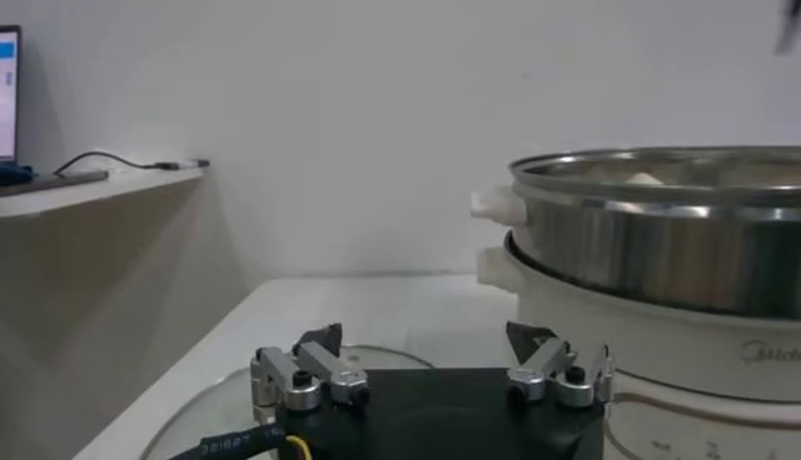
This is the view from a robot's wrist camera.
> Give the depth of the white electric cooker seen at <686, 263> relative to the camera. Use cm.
The camera is 23.3cm from the white electric cooker seen at <686, 263>.
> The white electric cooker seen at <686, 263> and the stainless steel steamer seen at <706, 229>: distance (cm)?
Around 2.2cm, point to point.
